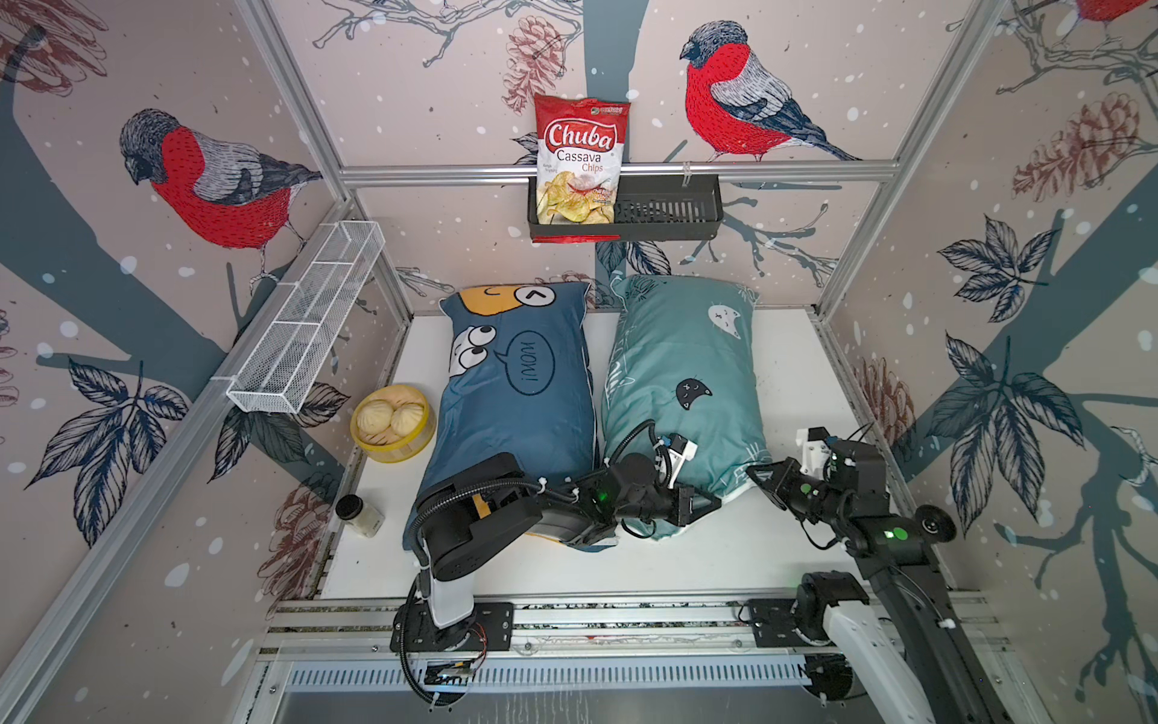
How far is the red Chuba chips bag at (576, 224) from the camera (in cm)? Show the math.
Endpoints: (536, 222), (615, 225)
Real span ≈ 16.4 cm
Apparent span = √((615 − 536)² + (225 − 222)²) = 79 px
Focal length ≈ 440 px
Depth = focal length × real span / apparent span = 440 × 16.4 / 79 = 91.3 cm
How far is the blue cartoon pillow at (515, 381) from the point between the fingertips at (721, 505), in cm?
45.5
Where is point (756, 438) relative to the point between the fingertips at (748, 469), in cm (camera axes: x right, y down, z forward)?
4.1, -4.0, 7.0
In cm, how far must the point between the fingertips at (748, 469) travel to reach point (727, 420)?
10.1
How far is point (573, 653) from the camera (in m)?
0.72
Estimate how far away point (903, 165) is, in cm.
92.4
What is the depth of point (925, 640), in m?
0.47
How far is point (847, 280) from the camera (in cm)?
116.5
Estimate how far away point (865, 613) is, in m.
0.62
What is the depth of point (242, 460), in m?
0.71
